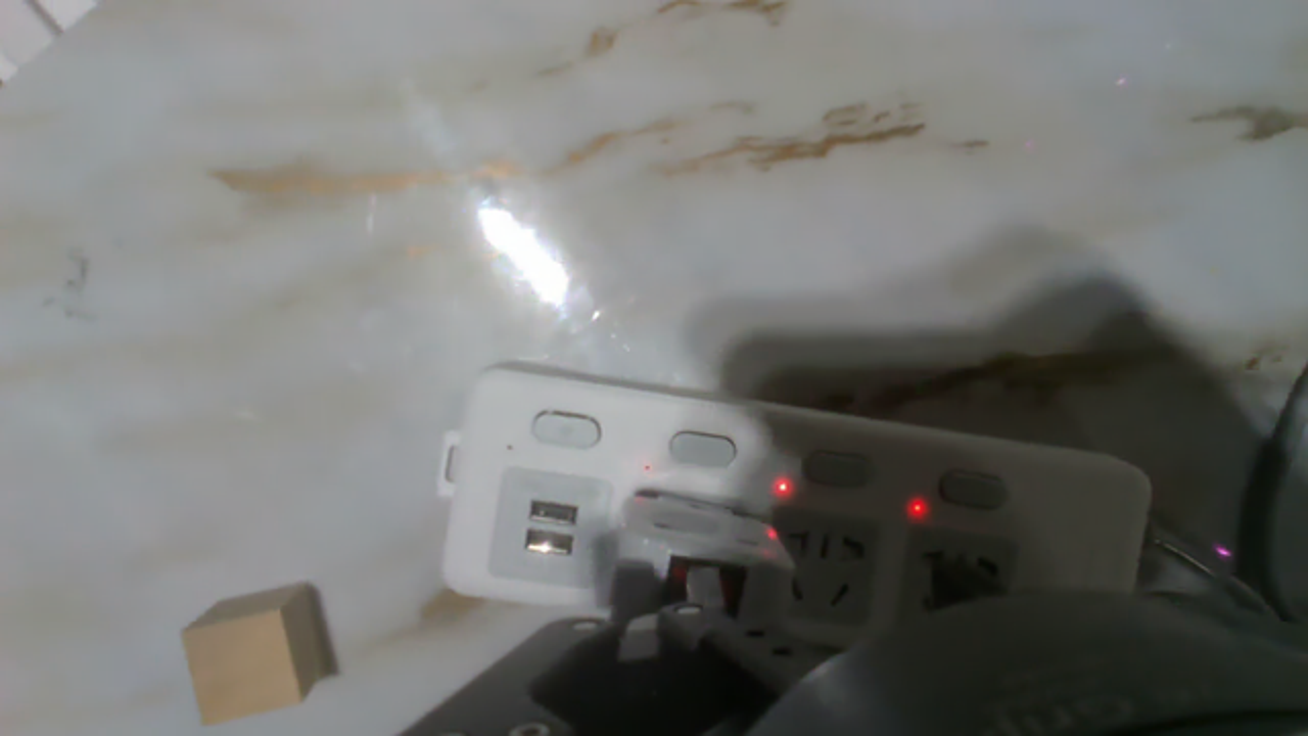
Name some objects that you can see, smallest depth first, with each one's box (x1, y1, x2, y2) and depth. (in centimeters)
- white power strip: [441, 366, 1151, 644], 27.8 cm
- wooden block: [182, 583, 335, 724], 27.8 cm

